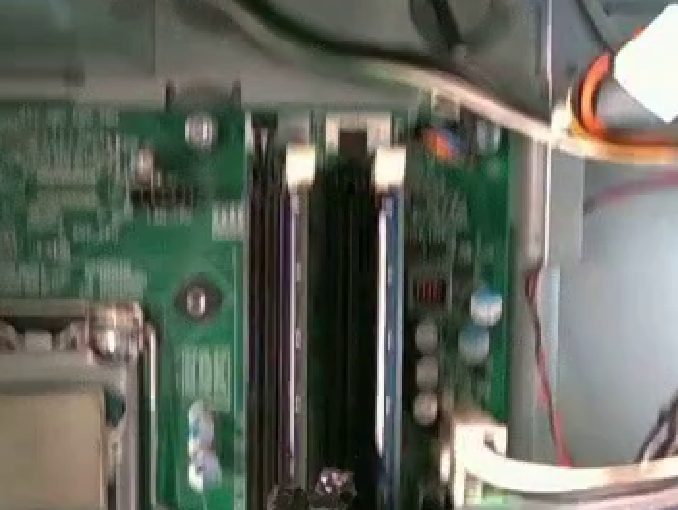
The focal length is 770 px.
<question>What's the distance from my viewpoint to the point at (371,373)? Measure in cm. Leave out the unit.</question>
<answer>18.8</answer>
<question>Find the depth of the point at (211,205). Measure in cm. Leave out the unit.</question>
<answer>19.3</answer>
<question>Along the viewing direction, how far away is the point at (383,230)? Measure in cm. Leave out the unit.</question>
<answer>17.8</answer>
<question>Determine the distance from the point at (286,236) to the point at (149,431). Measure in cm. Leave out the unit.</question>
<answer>6.2</answer>
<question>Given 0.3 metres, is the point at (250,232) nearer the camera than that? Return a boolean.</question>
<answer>True</answer>
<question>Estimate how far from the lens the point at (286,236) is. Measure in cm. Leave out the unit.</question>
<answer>19.0</answer>
